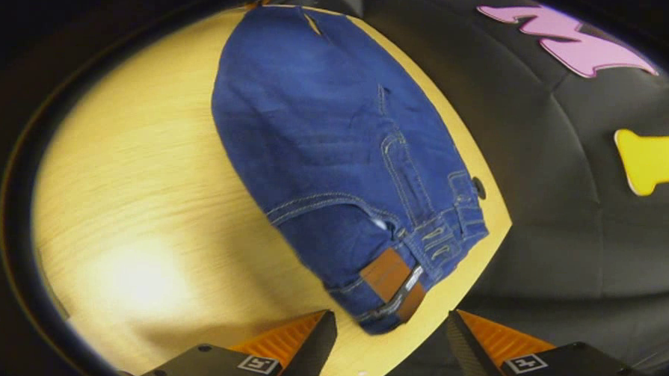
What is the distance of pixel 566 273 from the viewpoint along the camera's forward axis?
29.7 cm

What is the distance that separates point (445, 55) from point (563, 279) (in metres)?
0.61

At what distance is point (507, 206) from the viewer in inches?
18.07

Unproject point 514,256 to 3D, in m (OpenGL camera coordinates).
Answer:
(0.423, -0.174, -0.424)

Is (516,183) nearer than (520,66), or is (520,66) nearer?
(520,66)

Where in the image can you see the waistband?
[426, 249]

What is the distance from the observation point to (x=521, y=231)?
418 millimetres

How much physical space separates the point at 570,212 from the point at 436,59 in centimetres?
45.0

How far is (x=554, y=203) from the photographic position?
1.095 feet

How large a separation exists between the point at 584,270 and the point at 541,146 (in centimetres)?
32.3

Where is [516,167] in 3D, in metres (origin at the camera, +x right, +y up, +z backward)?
(0.385, 0.070, -0.406)

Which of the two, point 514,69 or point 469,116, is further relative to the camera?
point 469,116

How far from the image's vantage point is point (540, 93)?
0.29 meters

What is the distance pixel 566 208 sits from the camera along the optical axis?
0.30 meters

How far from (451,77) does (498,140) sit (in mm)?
187

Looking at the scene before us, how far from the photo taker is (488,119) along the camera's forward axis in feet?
1.35

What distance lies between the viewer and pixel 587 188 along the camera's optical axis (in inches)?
10.03
